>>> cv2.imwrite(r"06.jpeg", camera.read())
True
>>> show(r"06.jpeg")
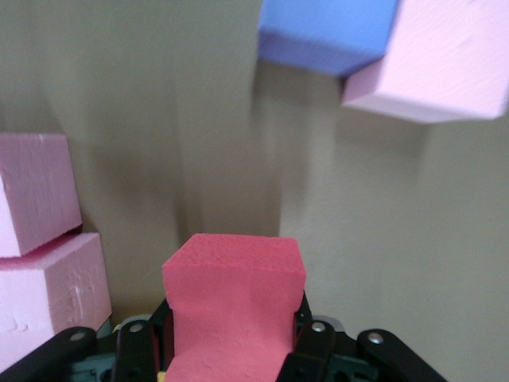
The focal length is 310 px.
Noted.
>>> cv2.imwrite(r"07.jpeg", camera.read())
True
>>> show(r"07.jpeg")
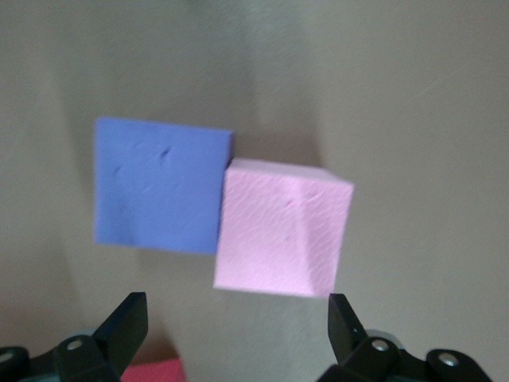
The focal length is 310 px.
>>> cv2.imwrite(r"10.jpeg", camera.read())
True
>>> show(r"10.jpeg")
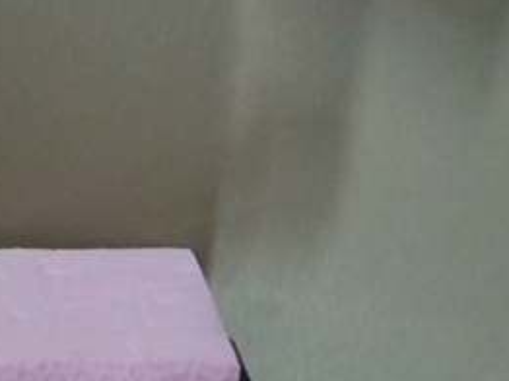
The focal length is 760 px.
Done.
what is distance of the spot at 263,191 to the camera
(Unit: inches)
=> 7.4
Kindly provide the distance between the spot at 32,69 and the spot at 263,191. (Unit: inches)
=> 2.5
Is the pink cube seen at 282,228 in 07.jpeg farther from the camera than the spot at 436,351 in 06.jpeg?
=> No.
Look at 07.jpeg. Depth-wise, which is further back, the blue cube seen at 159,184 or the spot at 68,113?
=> spot at 68,113
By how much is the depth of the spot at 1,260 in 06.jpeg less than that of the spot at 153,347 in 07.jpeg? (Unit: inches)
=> 2.4
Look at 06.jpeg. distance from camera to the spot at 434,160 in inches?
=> 8.2
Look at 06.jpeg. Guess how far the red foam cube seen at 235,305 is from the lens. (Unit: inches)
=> 4.9
